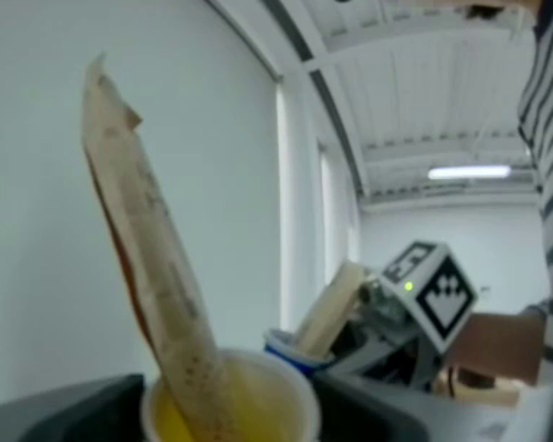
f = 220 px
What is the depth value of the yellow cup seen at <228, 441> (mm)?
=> 64 millimeters
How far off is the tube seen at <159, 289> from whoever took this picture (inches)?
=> 2.5 inches
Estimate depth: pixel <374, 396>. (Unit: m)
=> 0.059 meters
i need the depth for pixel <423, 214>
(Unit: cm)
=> 352.3 centimeters
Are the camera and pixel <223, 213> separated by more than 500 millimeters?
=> yep
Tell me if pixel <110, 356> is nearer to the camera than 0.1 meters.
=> nope
